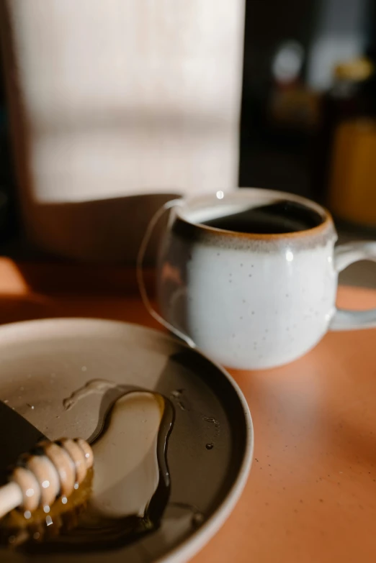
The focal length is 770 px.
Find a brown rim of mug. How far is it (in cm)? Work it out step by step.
Position in the image: (271, 235)
Opposite edges: (179, 219), (332, 219)
Apparent size = 332 − 179 = 153 px
Physical size ≈ 8.5 cm
Distance from the camera = focal length × physical size / apparent size = 770 × 8.5 / 153 = 42.8 cm
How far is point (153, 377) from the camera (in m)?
0.422
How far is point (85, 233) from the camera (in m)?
0.548
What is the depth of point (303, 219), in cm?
45.4
